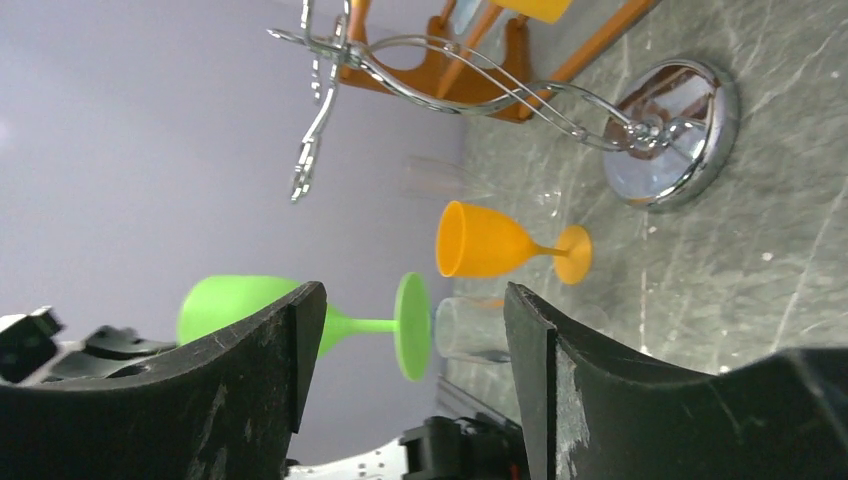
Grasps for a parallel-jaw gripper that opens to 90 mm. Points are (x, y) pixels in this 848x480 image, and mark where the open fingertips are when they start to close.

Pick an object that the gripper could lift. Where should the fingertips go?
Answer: [[605, 116], [621, 87]]

